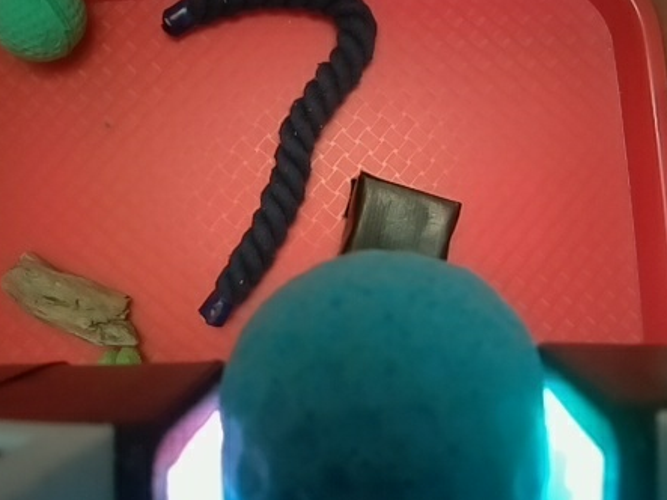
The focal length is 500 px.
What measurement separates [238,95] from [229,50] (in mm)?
21

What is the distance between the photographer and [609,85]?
22.7 centimetres

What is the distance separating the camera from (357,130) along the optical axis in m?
0.225

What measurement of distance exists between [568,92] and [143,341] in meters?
0.229

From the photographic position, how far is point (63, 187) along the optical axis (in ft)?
0.724

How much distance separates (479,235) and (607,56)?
0.363ft

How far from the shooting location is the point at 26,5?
0.613ft

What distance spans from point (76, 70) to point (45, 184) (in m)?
0.053

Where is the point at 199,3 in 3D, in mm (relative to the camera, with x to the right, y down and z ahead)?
(-59, -106, 209)

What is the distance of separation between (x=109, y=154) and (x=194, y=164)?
0.038 m

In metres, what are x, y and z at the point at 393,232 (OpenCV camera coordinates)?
(0.025, -0.007, 0.209)

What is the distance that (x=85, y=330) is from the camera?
0.212 meters

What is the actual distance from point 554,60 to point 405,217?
0.362 feet

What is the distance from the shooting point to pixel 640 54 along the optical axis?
8.58 inches

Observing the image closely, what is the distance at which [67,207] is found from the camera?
221mm

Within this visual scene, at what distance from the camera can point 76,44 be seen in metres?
0.206

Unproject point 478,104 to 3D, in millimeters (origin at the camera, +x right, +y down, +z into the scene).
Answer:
(68, -68, 226)

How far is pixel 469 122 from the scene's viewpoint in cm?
22.6
